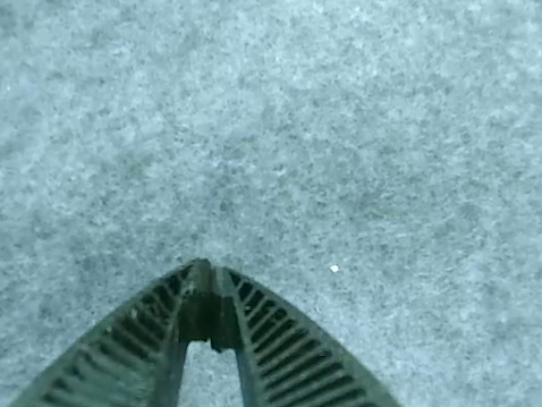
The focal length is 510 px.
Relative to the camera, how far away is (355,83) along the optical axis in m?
0.168

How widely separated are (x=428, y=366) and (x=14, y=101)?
0.474 feet

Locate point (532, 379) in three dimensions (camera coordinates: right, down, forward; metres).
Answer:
(0.075, 0.050, 0.152)

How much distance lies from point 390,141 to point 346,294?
2.00 inches

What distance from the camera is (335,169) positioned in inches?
6.29

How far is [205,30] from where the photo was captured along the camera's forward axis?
166 mm

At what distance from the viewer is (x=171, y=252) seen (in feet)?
0.484

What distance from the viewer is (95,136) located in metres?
0.153

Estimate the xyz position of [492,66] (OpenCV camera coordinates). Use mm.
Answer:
(75, -47, 175)

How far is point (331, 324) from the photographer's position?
14.9cm

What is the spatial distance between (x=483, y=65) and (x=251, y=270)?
106 millimetres

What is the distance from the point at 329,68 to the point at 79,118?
0.265 ft

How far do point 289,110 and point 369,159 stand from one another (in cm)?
2.9

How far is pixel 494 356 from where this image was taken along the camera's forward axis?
0.152 meters

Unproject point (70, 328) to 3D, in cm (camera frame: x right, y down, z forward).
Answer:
(-5.5, 3.4, 14.0)

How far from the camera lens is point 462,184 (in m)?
0.164

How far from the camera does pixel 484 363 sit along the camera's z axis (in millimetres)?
151

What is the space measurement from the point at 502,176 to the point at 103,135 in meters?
0.125
